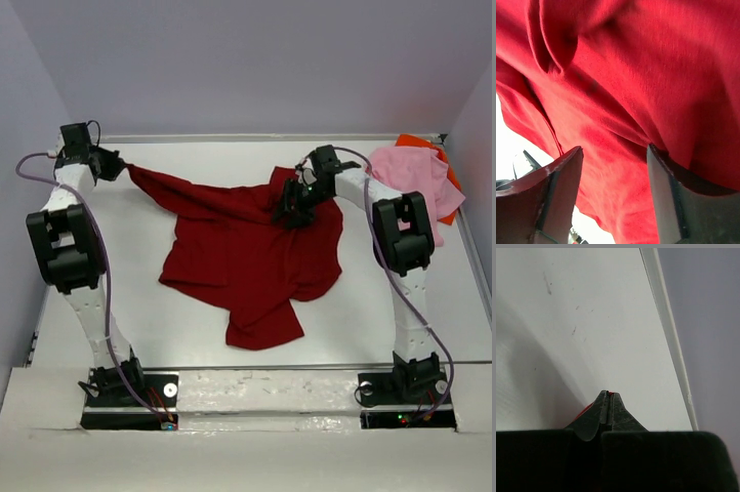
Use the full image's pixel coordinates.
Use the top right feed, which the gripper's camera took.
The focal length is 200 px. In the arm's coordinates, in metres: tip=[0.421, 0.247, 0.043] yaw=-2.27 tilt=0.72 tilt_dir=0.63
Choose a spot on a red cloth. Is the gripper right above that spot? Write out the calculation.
Red cloth: pixel (672, 66)
Where the gripper would land: (625, 140)
Gap right in the picture ≈ 0.027 m
Gap up in the picture ≈ 0.067 m
Picture right, in the arm's axes = (cos(yaw), sin(yaw)) = (cos(-2.27), sin(-2.27)) = (-0.644, -0.765)
Picture up, in the arm's axes = (-sin(yaw), cos(yaw)) = (0.765, -0.644)
Move = gap right · picture right + gap up · picture up = 0.027 · (-0.644, -0.765) + 0.067 · (0.765, -0.644) = (0.034, -0.064) m
Goal = tip + move = (0.421, 0.247) + (0.034, -0.064) = (0.455, 0.183) m
Length of the move = √(0.034² + (-0.064)²) = 0.072 m
Lined up (within 0.02 m)? 0.072 ≥ 0.02, so no
